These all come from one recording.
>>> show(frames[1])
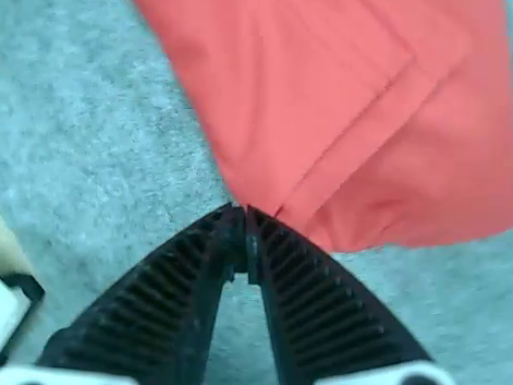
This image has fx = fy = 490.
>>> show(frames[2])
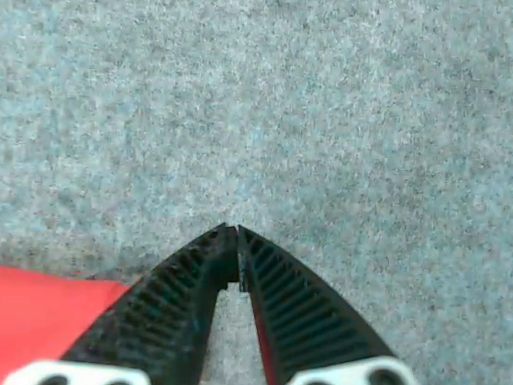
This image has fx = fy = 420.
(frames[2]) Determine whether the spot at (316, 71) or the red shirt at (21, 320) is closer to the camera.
red shirt at (21, 320)

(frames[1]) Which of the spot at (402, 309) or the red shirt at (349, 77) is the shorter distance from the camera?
red shirt at (349, 77)

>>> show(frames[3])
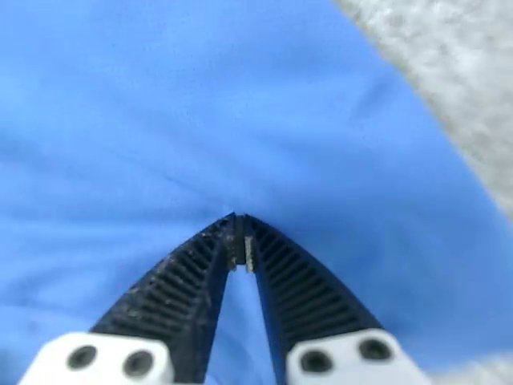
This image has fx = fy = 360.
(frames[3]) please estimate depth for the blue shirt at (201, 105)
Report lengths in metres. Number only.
0.117

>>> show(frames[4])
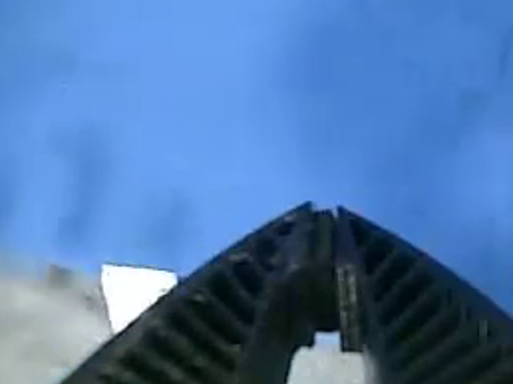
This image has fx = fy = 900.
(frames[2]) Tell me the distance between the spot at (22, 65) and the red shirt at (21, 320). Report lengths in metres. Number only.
0.101

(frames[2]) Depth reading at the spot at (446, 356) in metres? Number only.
0.183

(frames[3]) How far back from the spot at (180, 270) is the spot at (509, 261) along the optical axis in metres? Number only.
0.036

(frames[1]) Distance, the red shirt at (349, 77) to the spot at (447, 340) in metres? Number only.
0.156

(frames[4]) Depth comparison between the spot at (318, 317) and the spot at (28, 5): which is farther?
spot at (28, 5)

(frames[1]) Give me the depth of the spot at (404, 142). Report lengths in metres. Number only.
0.198

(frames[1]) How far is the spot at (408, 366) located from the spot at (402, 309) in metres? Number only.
0.182

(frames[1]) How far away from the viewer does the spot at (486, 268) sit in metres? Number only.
0.237

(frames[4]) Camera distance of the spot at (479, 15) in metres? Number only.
0.158

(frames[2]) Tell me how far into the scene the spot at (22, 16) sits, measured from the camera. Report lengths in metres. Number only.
0.171

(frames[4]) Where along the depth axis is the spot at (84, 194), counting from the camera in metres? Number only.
0.188

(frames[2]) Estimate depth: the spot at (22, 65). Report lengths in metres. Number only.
0.169

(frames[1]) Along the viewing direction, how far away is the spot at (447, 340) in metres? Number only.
0.263

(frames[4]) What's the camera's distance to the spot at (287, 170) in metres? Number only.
0.179

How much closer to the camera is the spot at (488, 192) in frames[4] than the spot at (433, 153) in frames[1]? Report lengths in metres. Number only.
0.027

